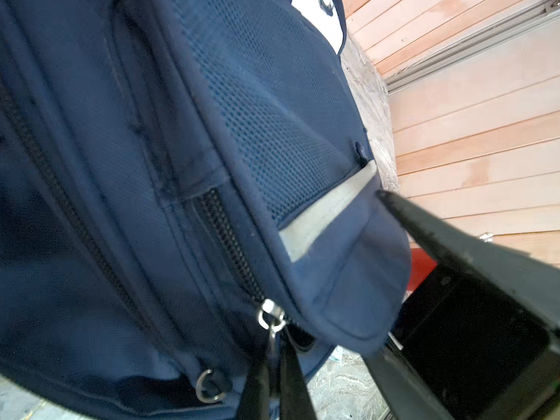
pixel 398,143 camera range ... 78.3 cm
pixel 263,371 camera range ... 7.7 cm
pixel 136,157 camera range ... 7.1 cm
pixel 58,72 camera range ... 6.8 cm
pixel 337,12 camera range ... 24.1 cm
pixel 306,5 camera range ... 19.5 cm
